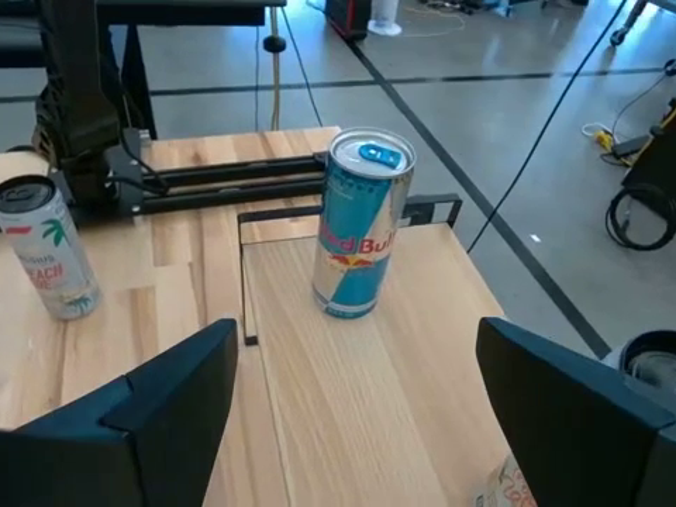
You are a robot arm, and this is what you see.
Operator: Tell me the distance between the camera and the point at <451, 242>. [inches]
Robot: 16.8 in
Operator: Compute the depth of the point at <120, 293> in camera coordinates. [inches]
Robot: 20.5 in
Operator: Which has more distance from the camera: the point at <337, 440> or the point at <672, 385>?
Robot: the point at <337, 440>
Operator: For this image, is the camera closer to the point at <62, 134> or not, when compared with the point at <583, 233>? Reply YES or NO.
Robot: YES
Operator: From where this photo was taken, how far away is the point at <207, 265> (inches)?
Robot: 22.3 in
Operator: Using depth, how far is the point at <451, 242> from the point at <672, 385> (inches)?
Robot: 10.9 in
